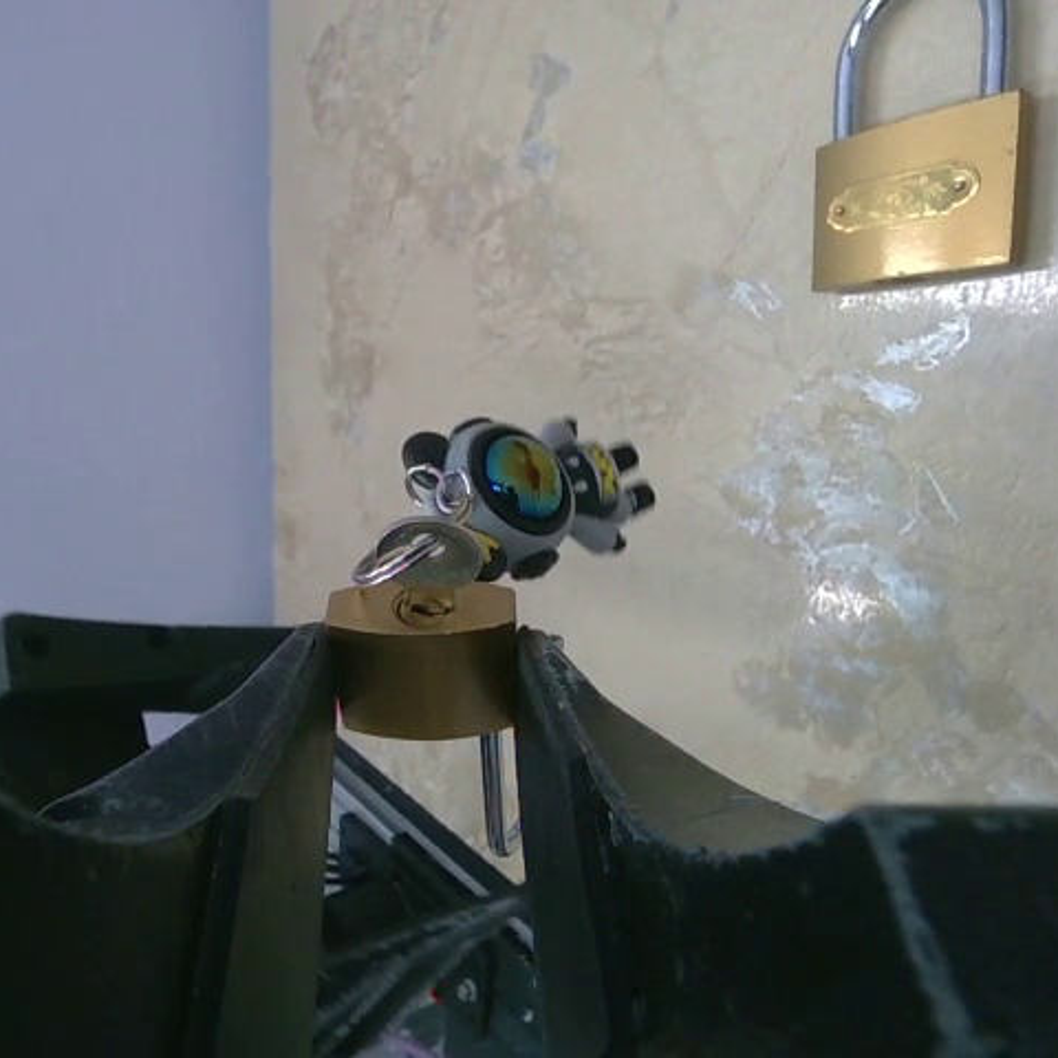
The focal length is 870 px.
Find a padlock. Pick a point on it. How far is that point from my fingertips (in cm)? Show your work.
Where the fingertips would meet: pixel (428, 647), depth ≈ 14.9 cm
Padlock: pixel (920, 197), depth ≈ 27.4 cm
Ahead = object depth − fingertip depth = 27.4 − 14.9 = 12.5 cm
Right of the fingertips ≈ 15.6 cm
Down from the fingertips ≈ -12.8 cm
Total distance = √(ahead² + right² + down²) = √(12.5² + 15.6² + (-12.8)²) = 23.7 cm
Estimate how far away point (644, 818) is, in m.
0.07
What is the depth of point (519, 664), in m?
0.14
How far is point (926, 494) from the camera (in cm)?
29.9
